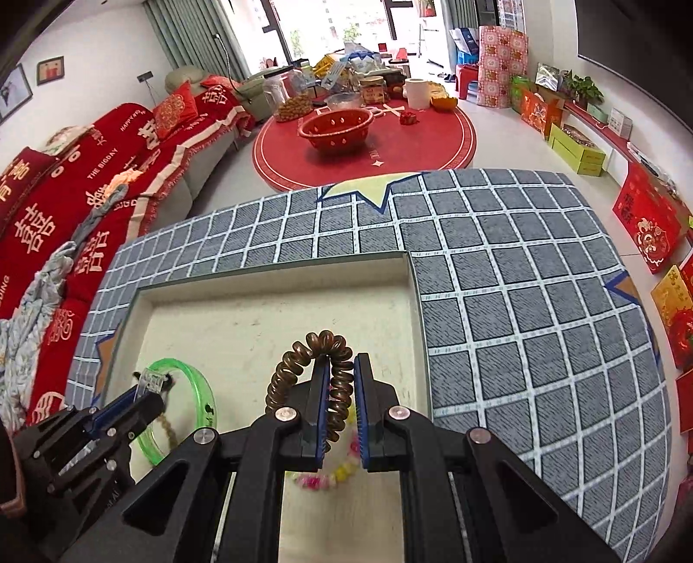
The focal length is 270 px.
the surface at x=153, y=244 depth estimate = 34.7 centimetres
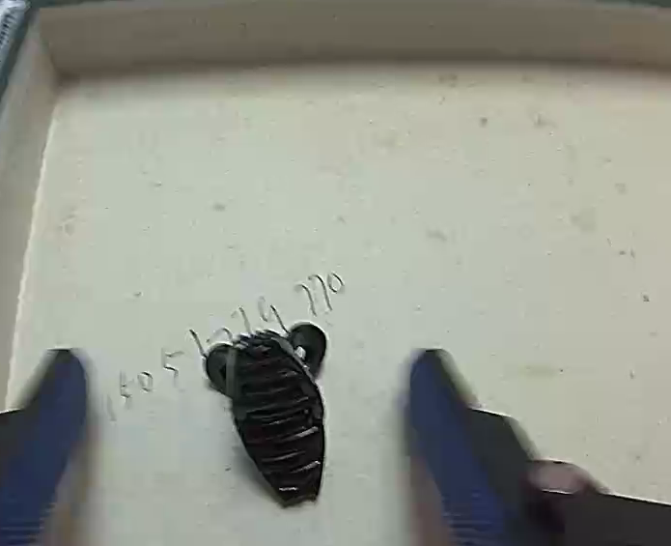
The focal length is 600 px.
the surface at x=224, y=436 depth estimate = 12.9 centimetres
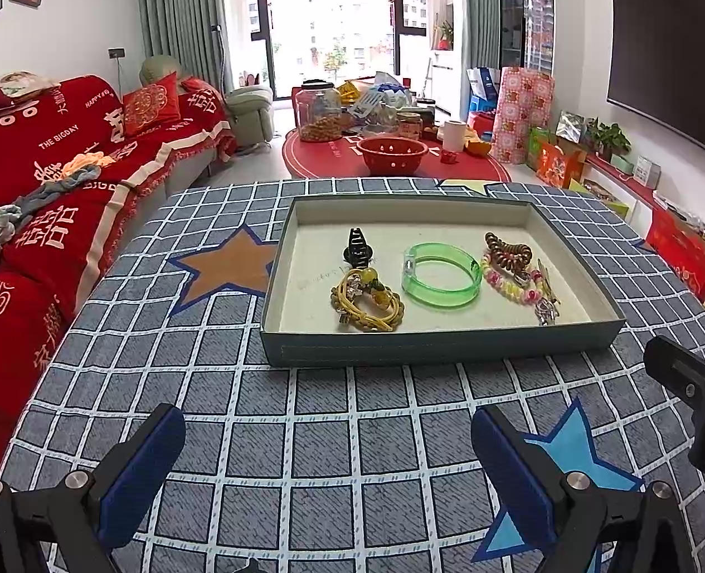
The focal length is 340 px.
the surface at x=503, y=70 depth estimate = 209.7 centimetres
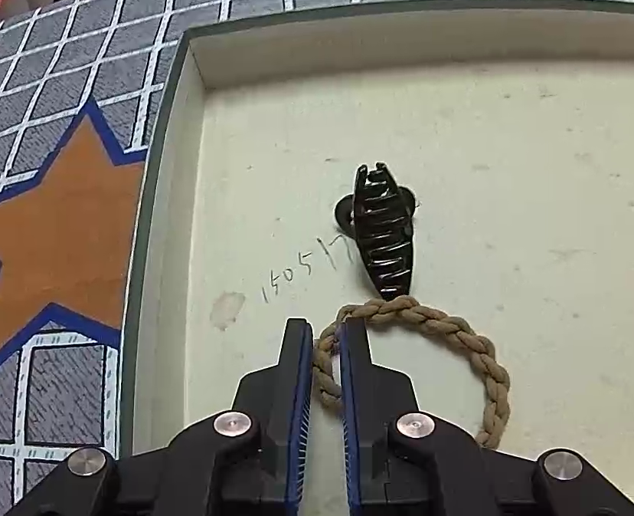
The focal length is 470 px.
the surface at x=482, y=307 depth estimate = 14.4 centimetres
